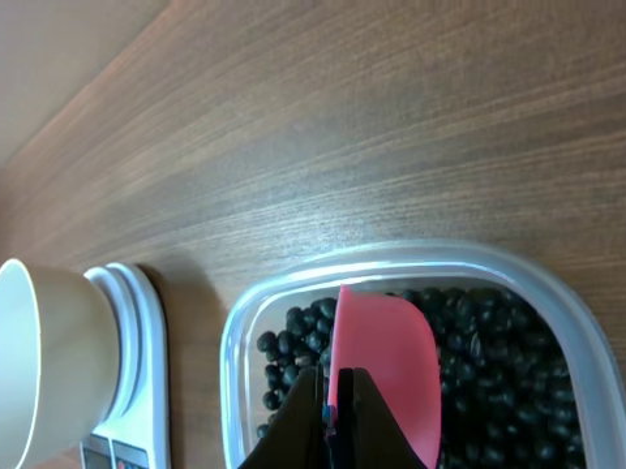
sensor-to-pixel (85, 168) distance - 54.0 centimeters.
the bowl at (42, 365) camera depth - 29.0 centimeters.
farther from camera (the beans at (497, 365) vs pixel (256, 341)) - Pixel (256, 341).
